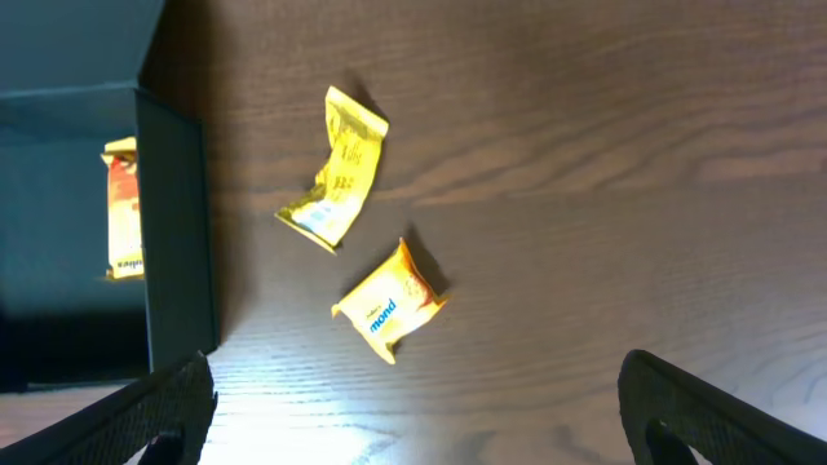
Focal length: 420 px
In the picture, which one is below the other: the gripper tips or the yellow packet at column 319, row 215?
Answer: the gripper tips
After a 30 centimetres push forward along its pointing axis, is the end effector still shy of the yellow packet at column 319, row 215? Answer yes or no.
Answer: no
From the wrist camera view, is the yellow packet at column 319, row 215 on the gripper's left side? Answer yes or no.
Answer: yes
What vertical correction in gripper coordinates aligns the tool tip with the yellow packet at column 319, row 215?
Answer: down 4.2 centimetres
